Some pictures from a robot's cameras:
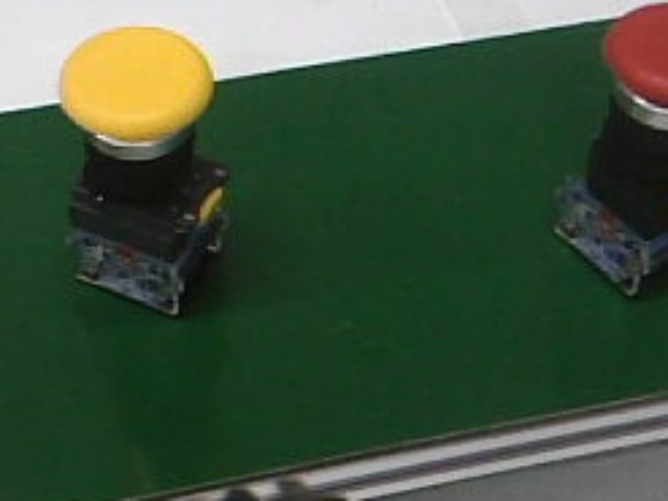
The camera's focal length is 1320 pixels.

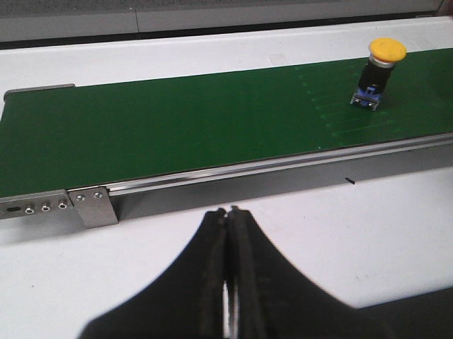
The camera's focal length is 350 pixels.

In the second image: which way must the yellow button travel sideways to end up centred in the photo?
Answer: Left.
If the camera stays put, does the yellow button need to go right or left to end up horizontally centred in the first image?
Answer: Right.
